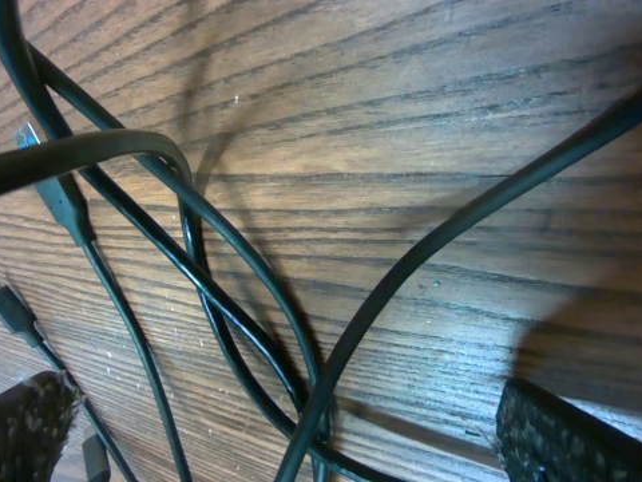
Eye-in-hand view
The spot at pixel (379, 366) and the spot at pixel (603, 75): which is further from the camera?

The spot at pixel (379, 366), it's more distant.

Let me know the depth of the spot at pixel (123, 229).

It's 6.1 inches away.

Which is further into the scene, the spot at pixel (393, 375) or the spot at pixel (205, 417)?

The spot at pixel (205, 417) is farther.

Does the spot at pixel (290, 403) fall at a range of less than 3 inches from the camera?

no

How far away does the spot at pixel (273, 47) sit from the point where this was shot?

4.1 inches or so.

